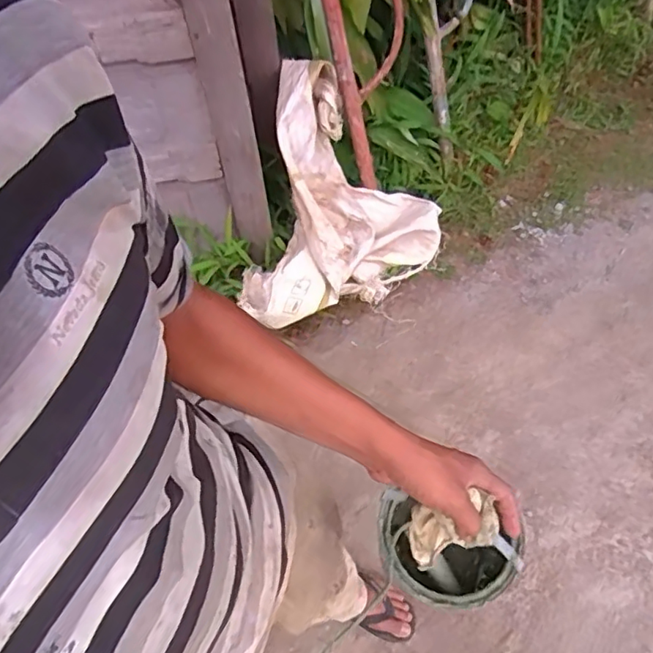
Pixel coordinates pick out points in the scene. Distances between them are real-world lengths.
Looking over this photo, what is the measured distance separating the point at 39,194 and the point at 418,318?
4.692ft

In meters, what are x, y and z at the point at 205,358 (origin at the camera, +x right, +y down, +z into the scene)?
(-0.103, 0.027, 0.486)

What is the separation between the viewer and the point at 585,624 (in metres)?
1.20

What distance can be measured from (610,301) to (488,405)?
48.9 centimetres

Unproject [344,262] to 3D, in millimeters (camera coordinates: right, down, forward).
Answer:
(47, -167, 1484)

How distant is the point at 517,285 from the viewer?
163.5 cm

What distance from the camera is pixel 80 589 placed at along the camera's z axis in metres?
0.27

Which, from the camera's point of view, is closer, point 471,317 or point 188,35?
point 188,35

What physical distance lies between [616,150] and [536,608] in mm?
1415

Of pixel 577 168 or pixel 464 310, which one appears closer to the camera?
pixel 464 310

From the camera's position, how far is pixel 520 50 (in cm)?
192.0

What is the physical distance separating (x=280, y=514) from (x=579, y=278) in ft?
4.45

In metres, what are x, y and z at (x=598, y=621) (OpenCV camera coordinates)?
(0.572, 0.621, 1.199)

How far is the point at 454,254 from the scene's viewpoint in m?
1.69

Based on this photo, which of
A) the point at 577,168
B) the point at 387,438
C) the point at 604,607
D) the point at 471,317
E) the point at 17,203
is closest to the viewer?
the point at 17,203

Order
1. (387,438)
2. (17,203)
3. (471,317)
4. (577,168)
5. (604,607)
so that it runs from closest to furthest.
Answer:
(17,203), (387,438), (604,607), (471,317), (577,168)

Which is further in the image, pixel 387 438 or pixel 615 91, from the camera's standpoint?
pixel 615 91

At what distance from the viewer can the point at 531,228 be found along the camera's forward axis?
1733 millimetres

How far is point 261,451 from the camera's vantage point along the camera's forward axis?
60.9cm

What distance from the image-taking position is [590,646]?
3.871 feet

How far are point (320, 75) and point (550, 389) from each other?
3.251 feet

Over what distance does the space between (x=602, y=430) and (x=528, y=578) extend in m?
0.41

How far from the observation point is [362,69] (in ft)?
5.20
